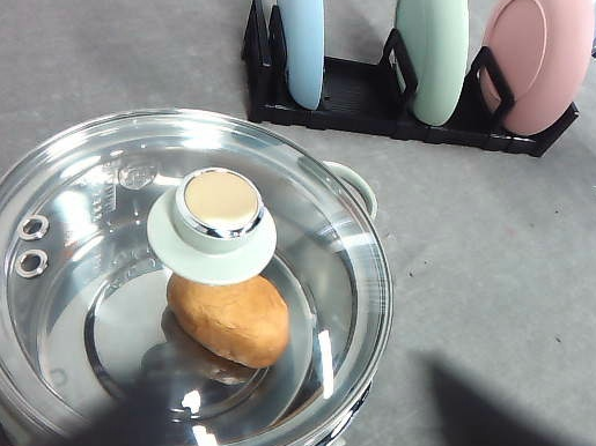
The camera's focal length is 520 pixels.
- Let me know the depth of point (531, 408). Give it in cm.
- 48.3 centimetres.
- Let me know the depth of point (402, 222). Give it in cm.
- 58.1 centimetres.
- What distance separates point (65, 163) from the camera in cm?
- 33.7 centimetres.
- How far off is point (113, 272) from whoever took this picture in cm?
- 40.5 centimetres.
- What's the 3D distance point (113, 272) to point (402, 222) in cm?
- 31.3 centimetres.
- Of point (586, 259) and point (15, 110), which lies nearer to the camera?
- Point (15, 110).
- camera to point (541, 24) distance pls
Give it in cm.
- 59.1 centimetres.
- dist point (15, 110) to point (541, 24) in cm?
- 56.1 centimetres.
